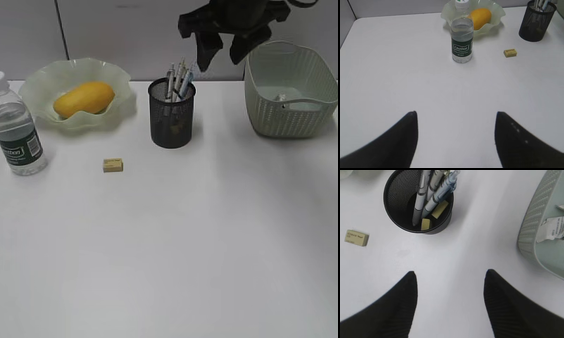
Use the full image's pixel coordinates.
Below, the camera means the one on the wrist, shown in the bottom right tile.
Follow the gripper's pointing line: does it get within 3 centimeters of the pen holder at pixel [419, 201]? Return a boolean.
False
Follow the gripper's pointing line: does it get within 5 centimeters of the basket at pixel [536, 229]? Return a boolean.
False
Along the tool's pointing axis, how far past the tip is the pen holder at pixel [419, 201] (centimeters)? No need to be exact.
14 centimeters.
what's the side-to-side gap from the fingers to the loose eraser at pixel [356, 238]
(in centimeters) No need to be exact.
Left by 16 centimeters.
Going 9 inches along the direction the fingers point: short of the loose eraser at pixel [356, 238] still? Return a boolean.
False
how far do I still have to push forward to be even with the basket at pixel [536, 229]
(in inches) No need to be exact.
4 inches.
